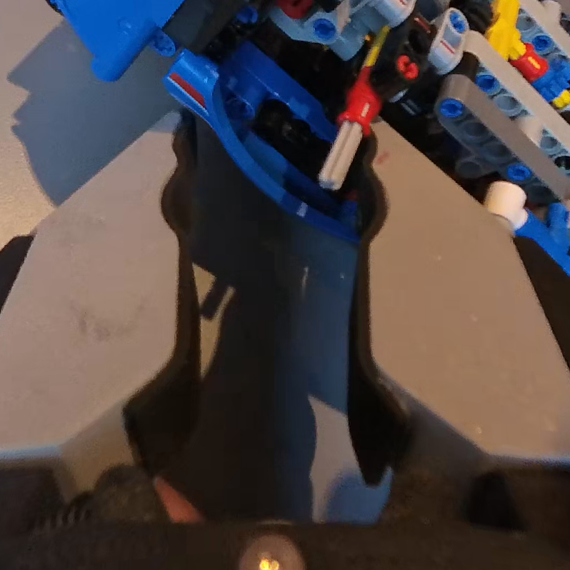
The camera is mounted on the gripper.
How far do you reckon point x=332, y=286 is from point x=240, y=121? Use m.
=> ~0.075 m
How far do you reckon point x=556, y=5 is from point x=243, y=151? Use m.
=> ~0.107 m
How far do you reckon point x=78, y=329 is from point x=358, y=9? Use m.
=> ~0.083 m
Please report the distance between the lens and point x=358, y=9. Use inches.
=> ~4.4 in
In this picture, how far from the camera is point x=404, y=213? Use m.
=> ~0.097 m
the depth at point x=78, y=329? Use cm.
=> ~7.9 cm
